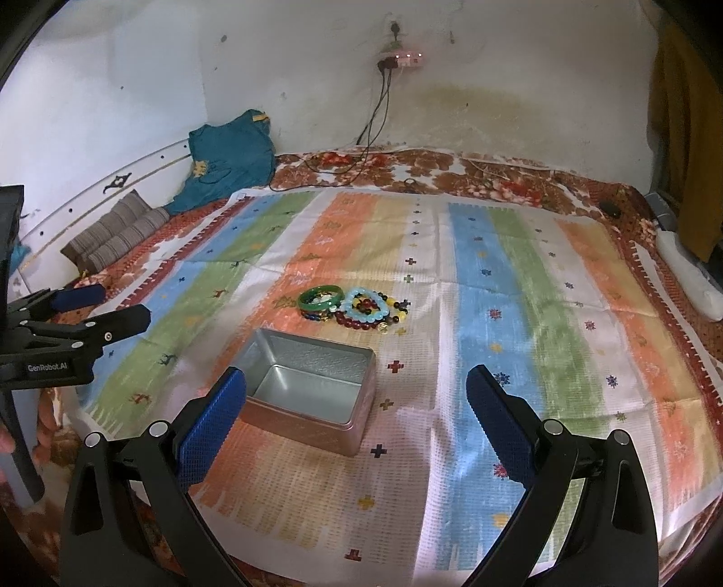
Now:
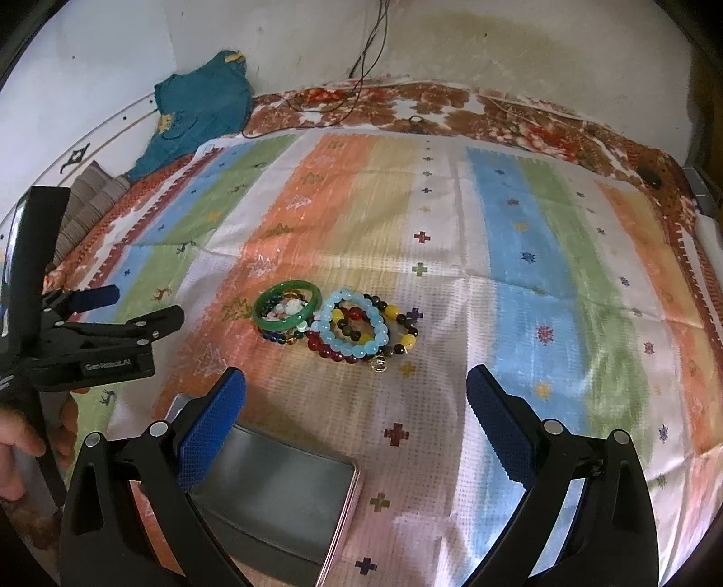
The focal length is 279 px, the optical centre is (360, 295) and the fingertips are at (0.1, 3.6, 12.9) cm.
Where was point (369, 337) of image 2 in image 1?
[376, 311]
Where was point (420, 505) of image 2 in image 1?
[412, 401]
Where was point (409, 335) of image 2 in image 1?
[402, 312]
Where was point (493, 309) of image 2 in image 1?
[457, 299]
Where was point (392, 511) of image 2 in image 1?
[395, 408]
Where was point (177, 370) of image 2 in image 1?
[239, 335]
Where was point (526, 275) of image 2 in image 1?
[483, 282]
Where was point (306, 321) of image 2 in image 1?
[335, 305]
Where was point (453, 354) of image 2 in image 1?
[430, 324]
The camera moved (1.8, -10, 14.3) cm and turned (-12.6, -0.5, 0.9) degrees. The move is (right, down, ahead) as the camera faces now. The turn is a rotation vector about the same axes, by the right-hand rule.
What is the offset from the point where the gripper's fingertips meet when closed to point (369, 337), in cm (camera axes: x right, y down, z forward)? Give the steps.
Same point in image 1: (376, 311)
Lens distortion: small
Corrected for the turn = (376, 311) rotated by (12.6, 0.5, -0.9) degrees = (378, 249)
Shift in y = 249 − 337 = -88 px
Pixels from centre = 249 − 295 = -46 px
Depth = (focal length × move down − pixels from centre × move ahead) / shift = (279 × (-10) − (-46) × 14.3) / (-88) = (-2790 − (-657.8)) / (-88) = -2132.2 / (-88) = 24.2 cm
Right of the camera = (x − centre x) × depth / focal length = (369 − 360) × 24.2 / 279 = 0.8 cm
Down from the camera = (y − centre y) × depth / focal length = (337 − 295) × 24.2 / 279 = 3.6 cm
From the fingertips = (right, down, depth) − fingertips = (0.8, 3.6, 24.2) − (0.1, 3.6, 12.9) = (0.7, 0.0, 11.3) cm
Between the fingers? no
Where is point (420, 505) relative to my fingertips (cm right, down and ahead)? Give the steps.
Same point in image 1: (412, 401)
Lens distortion: too large to triangulate
Depth ≈ 15.5 cm
Right of the camera ≈ 4.3 cm
Down from the camera ≈ 15.1 cm
From the fingertips = (right, down, depth) − fingertips = (4.3, 15.1, 15.5) − (0.1, 3.6, 12.9) = (4.2, 11.5, 2.6) cm
Between the fingers? no
